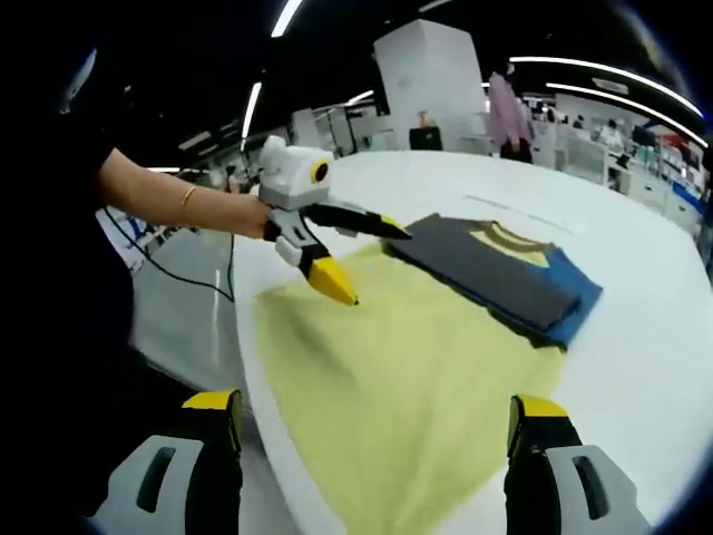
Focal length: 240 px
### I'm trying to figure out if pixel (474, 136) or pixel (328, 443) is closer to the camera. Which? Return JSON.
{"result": "pixel (328, 443)"}

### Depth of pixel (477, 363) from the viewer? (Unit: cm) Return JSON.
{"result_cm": 19.4}

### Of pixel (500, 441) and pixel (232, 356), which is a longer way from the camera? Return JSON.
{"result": "pixel (232, 356)"}

